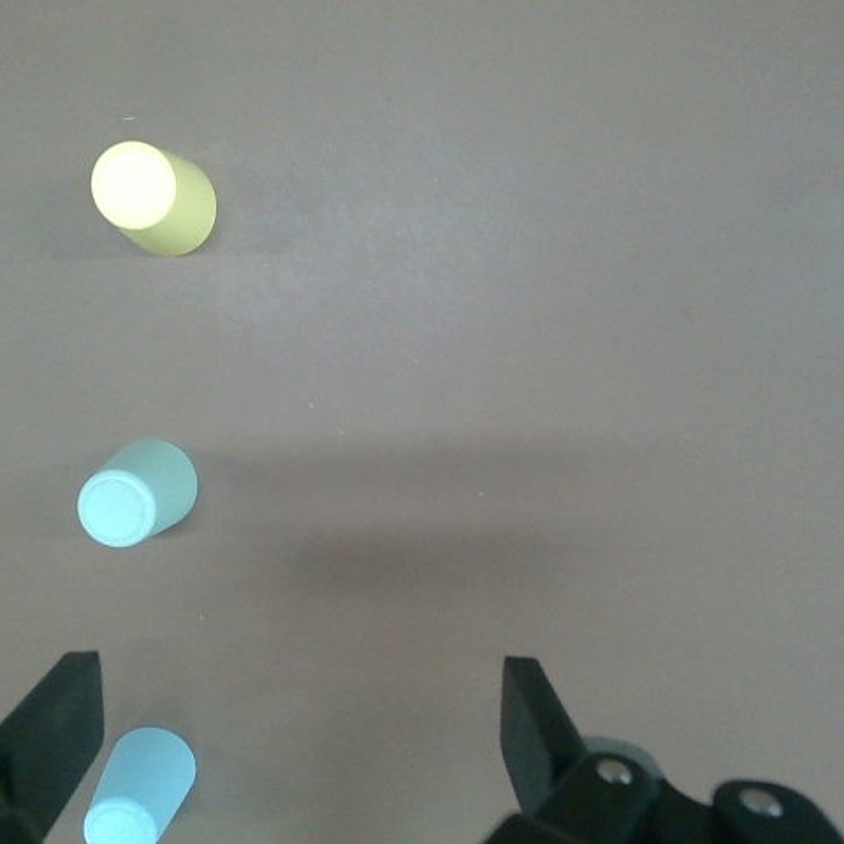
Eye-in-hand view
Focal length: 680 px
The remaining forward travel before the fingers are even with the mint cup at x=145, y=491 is 12.3 in.
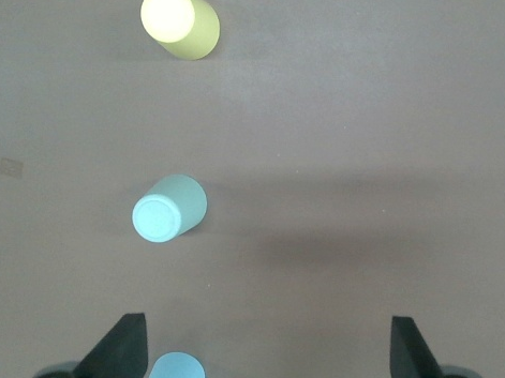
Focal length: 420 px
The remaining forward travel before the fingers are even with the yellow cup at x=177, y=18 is 11.4 in.
